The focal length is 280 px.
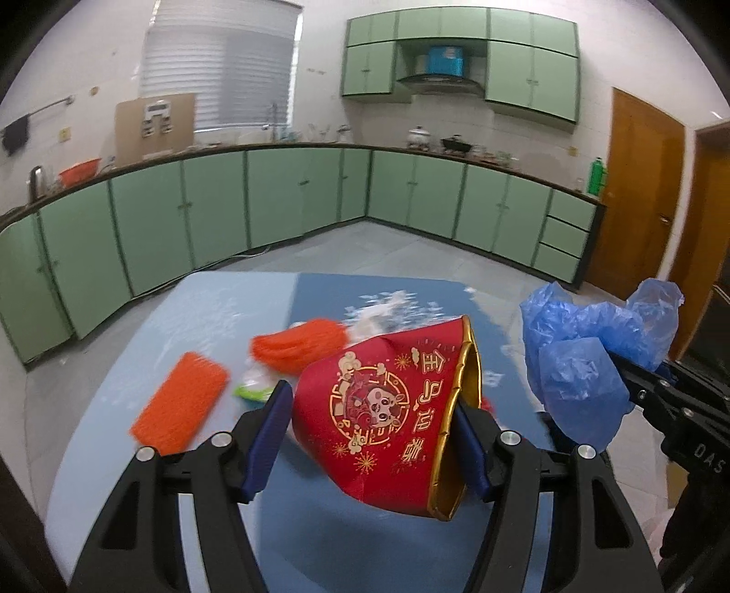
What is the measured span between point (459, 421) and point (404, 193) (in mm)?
2530

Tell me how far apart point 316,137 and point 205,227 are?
1574 mm

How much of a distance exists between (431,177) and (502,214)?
2.201 feet

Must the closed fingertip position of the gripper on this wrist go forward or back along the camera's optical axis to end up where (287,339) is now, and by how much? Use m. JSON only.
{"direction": "forward", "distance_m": 0.127}

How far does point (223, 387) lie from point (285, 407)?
8.42 inches

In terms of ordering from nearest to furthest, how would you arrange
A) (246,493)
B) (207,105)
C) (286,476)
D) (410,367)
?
(246,493)
(410,367)
(286,476)
(207,105)

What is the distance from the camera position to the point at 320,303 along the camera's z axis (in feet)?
1.460

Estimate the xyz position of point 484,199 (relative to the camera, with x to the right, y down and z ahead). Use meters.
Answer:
(0.942, -0.877, 1.948)

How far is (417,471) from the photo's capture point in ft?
0.265

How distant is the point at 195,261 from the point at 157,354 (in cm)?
141.0

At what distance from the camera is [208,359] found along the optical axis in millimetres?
284

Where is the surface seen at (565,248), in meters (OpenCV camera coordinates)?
(1.520, -0.472, 1.693)

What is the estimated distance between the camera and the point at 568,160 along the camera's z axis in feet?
5.677

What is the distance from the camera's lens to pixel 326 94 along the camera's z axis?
2165mm

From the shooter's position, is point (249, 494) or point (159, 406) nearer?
point (249, 494)

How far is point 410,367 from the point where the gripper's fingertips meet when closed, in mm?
35

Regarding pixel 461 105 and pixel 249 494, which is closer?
pixel 249 494

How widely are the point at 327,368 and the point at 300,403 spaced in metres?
0.020

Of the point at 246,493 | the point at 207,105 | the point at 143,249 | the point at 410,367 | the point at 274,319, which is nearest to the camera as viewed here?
the point at 246,493

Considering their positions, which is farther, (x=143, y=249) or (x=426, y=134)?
(x=426, y=134)

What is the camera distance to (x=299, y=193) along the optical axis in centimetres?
189.2

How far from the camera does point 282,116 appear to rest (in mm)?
1946

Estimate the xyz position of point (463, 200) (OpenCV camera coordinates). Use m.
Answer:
(0.803, -0.899, 2.055)

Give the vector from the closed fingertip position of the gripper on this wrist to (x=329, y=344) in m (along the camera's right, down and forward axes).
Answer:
(-0.032, -0.004, 0.123)

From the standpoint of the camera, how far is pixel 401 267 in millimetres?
1813

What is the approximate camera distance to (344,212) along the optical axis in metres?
2.399

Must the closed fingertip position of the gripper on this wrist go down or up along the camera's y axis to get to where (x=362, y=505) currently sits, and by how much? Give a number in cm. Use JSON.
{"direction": "down", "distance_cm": 12.6}
